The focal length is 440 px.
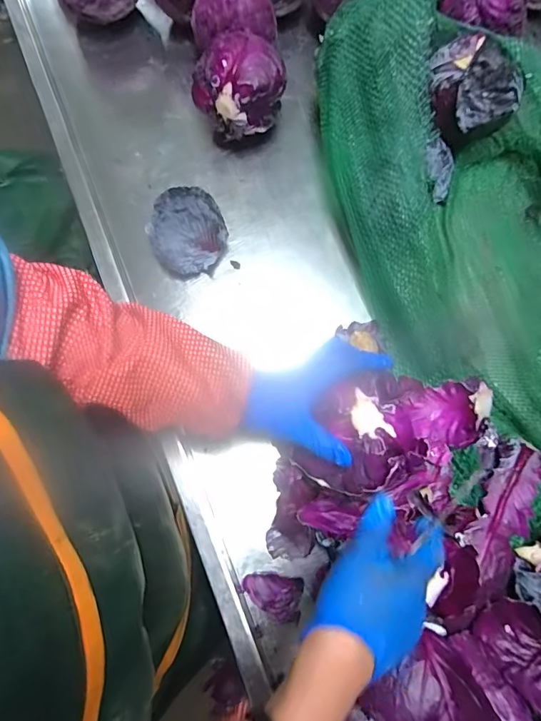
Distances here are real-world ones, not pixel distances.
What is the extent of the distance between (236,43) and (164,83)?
0.591 feet

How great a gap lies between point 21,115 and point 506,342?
1777mm

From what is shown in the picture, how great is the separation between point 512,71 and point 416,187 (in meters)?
0.186

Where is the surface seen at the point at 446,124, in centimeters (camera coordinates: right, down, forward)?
(22.4, -30.1, 55.7)

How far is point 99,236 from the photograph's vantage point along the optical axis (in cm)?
53.9

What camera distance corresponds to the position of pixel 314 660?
305 mm

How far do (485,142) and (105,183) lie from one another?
51.7 centimetres

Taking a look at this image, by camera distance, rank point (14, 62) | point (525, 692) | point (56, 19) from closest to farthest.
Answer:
point (525, 692), point (56, 19), point (14, 62)

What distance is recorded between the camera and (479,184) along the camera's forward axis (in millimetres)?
593

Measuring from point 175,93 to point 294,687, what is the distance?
28.28 inches

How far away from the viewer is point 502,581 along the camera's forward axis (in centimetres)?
45.5

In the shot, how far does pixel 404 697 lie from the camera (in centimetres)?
44.2

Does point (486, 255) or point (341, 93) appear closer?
point (341, 93)

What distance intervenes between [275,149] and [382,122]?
0.173m

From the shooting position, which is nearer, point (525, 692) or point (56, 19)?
point (525, 692)

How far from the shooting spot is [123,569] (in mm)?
251

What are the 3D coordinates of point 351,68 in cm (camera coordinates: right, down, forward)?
(9.5, -34.1, 50.9)

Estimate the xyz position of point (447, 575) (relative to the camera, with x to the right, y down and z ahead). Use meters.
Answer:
(0.179, 0.217, 0.441)

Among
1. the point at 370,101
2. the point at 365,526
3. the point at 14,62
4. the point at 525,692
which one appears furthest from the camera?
the point at 14,62

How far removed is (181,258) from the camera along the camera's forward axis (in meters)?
0.565

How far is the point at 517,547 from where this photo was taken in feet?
1.585

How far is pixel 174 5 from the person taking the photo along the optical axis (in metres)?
0.603

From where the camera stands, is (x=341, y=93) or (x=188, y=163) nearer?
(x=341, y=93)
